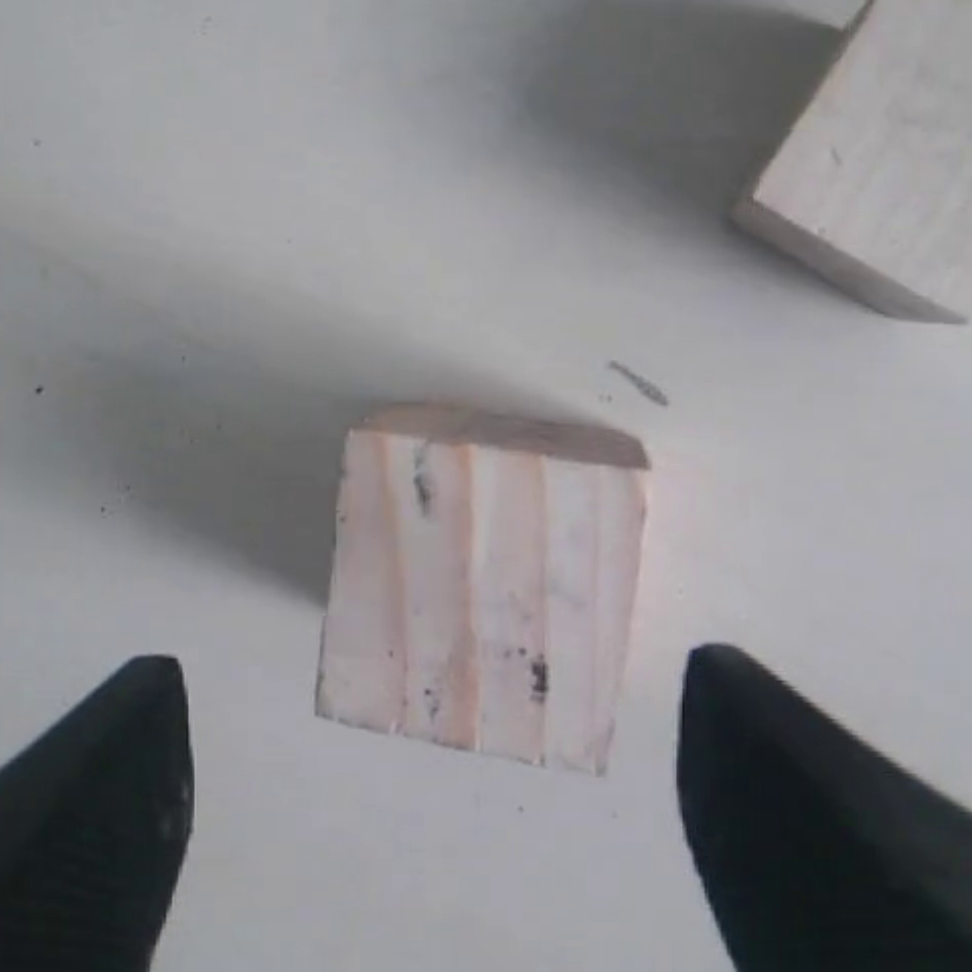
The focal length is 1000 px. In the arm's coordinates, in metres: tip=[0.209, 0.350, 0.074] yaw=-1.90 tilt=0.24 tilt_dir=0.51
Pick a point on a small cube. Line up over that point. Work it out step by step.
Small cube: pixel (480, 606)
Spot straight below the gripper: (474, 608)
Gap right in the image ≈ 0.001 m
Gap up in the image ≈ 0.000 m
Image right, in the arm's axes = (cos(yaw), sin(yaw)) = (cos(-1.90), sin(-1.90)) = (-0.323, -0.946)
Image up, in the arm's axes = (-sin(yaw), cos(yaw)) = (0.946, -0.323)
Move = gap right * image right + gap up * image up = 0.001 * (-0.323, -0.946) + 0.000 * (0.946, -0.323) = (0.000, -0.001) m
New position = tip + move = (0.209, 0.350) + (0.000, -0.001) = (0.209, 0.349) m
Length of the move = sqrt(0.000^2 + (-0.001)^2) = 0.001 m
Lined up before the move (within 0.02 m)? 0.001 < 0.02, so yes
